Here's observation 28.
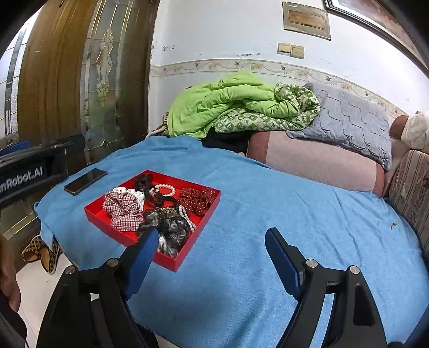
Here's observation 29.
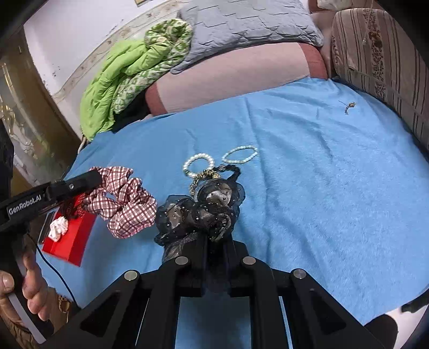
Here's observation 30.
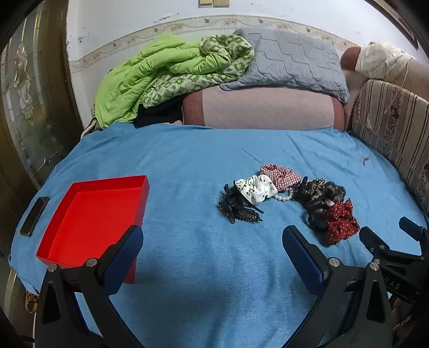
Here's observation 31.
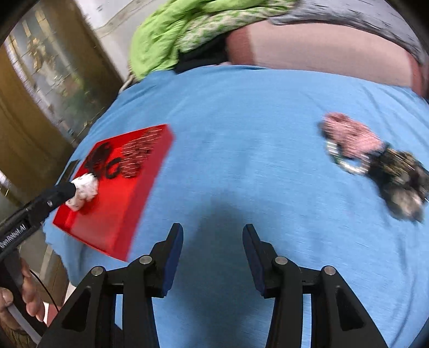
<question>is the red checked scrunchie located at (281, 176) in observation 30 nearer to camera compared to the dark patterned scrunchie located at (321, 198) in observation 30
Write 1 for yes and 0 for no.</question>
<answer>0</answer>
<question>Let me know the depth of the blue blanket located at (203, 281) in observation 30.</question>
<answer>20 centimeters.</answer>
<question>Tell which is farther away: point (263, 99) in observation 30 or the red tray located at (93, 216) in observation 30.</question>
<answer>Probably point (263, 99) in observation 30.</answer>
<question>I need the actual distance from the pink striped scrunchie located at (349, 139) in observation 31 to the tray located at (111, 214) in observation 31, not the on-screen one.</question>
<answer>~37 centimeters</answer>
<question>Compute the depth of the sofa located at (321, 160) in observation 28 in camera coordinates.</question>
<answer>I'd say 63 centimeters.</answer>
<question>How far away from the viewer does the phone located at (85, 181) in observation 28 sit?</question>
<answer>It's about 42 centimeters away.</answer>
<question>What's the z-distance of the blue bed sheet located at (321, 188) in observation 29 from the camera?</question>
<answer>I'd estimate 20 centimeters.</answer>
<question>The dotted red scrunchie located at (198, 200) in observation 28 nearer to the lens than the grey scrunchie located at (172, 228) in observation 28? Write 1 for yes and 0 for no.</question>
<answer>0</answer>
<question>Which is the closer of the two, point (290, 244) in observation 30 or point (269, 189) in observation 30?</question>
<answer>Looks like point (290, 244) in observation 30.</answer>
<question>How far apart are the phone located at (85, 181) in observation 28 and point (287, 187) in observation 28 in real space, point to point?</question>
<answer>Just about 69 centimeters.</answer>
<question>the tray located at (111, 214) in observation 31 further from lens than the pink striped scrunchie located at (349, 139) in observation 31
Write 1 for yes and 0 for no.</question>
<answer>1</answer>
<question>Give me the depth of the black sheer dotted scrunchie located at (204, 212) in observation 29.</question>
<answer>About 11 centimeters.</answer>
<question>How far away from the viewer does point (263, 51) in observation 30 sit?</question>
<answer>Estimated at 54 centimeters.</answer>
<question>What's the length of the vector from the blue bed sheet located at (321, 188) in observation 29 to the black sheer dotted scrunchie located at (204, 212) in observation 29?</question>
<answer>Roughly 19 centimeters.</answer>
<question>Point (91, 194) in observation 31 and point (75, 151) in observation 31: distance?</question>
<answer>Around 39 centimeters, point to point.</answer>
